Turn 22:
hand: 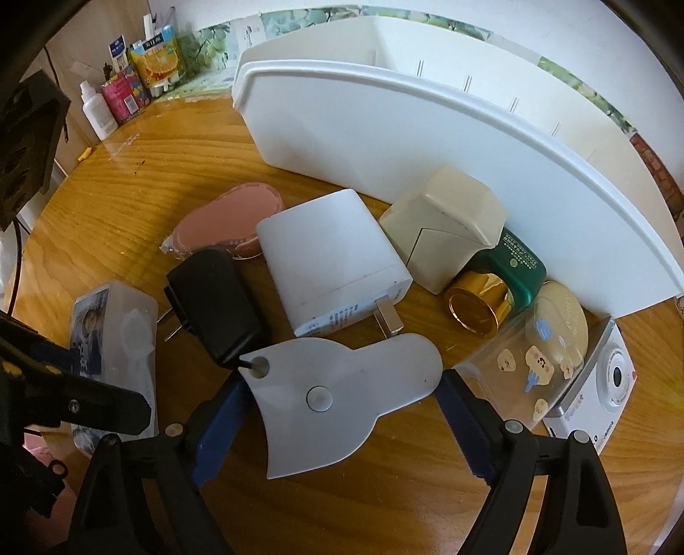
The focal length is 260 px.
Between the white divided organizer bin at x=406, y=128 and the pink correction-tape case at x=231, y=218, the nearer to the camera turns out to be the white divided organizer bin.
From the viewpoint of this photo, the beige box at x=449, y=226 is 89mm away.
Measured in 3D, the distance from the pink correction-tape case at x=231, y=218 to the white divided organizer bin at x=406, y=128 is 100mm.
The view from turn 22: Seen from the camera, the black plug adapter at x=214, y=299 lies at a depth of 104mm.
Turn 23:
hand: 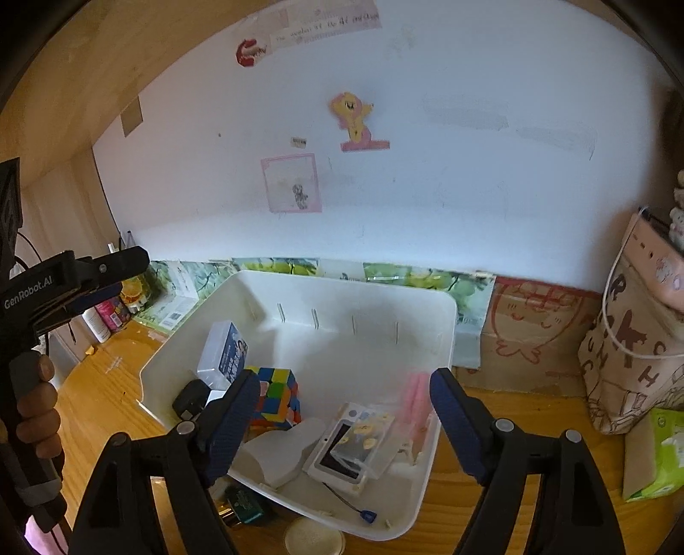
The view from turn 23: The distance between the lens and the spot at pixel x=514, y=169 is 190mm.
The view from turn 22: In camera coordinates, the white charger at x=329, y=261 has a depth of 104mm.
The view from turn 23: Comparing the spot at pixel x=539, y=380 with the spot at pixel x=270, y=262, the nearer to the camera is the spot at pixel x=539, y=380.
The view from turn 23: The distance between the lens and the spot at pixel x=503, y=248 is 243mm.
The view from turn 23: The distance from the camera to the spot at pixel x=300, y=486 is 208mm.
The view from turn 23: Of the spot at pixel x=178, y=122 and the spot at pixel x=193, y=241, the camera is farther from the spot at pixel x=193, y=241.
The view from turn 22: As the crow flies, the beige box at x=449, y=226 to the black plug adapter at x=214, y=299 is 100mm.
